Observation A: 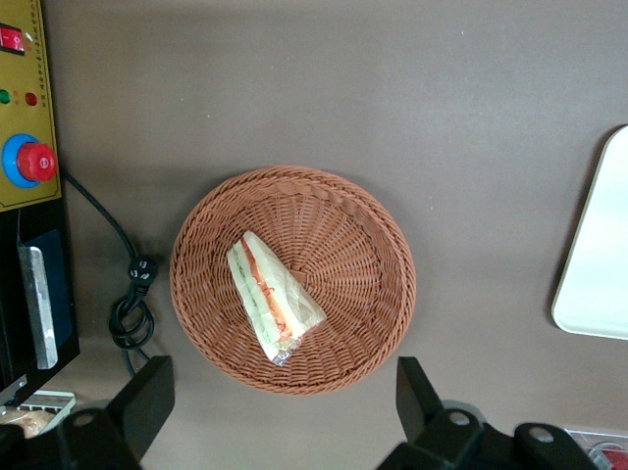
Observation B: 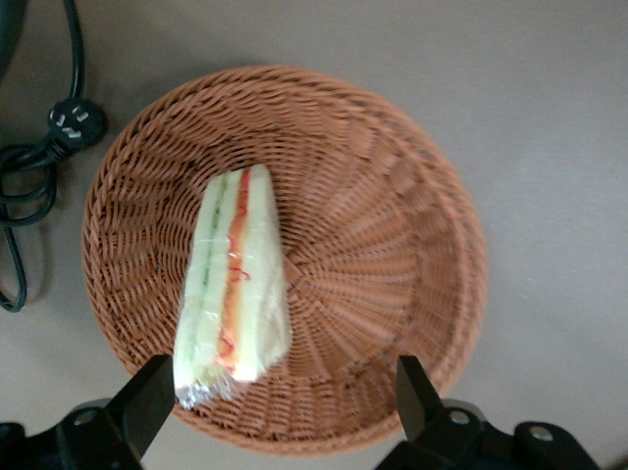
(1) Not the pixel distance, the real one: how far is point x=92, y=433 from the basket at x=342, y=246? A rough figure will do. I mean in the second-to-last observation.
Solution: 39 cm
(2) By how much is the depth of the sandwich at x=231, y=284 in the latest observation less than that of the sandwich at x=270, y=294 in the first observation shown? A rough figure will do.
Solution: 18 cm
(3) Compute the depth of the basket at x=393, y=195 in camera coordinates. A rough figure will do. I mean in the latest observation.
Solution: 28 cm
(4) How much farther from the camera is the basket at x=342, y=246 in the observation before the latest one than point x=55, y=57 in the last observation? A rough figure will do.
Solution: 18 cm
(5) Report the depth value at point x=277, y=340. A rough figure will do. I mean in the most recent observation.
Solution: 24 cm
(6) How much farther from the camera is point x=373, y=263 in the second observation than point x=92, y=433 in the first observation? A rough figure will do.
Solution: 20 cm
